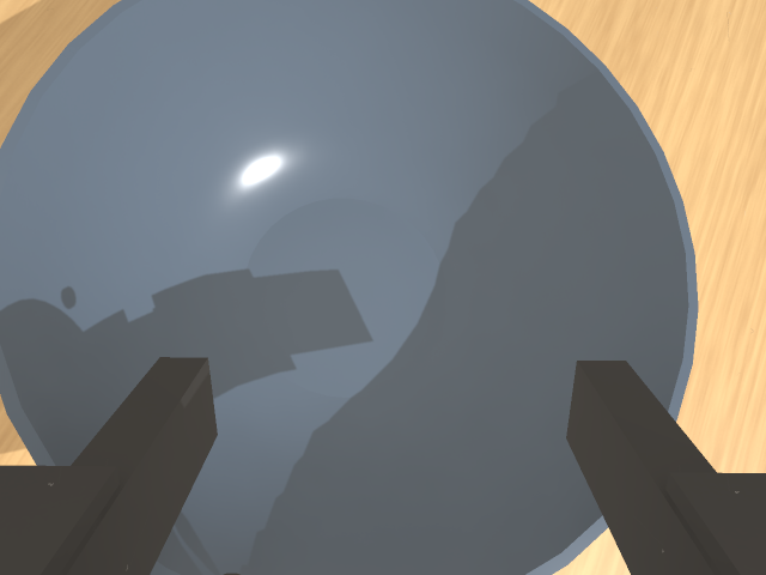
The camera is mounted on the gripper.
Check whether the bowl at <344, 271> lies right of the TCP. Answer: no
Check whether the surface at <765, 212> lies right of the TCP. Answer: yes
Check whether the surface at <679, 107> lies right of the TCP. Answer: yes
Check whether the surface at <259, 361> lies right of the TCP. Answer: no
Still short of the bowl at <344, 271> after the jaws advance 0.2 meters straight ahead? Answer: no
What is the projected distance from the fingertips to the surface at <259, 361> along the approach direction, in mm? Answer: 50 millimeters
